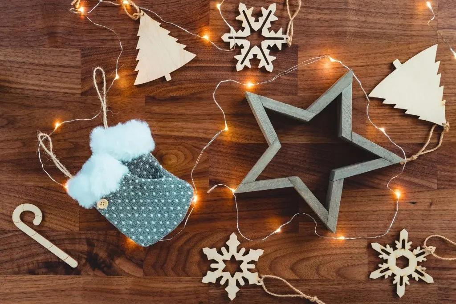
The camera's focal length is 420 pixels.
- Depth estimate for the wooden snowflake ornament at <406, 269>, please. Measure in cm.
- I'd say 48.1 centimeters.
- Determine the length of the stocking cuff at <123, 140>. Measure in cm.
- I make the stocking cuff at <123, 140> about 6.5 centimeters.
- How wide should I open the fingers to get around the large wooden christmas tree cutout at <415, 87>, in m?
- 0.089 meters
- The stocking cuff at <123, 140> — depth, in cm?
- Close to 43.8 centimeters.
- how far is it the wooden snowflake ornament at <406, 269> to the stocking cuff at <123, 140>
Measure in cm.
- Somewhere around 34.6 centimeters.
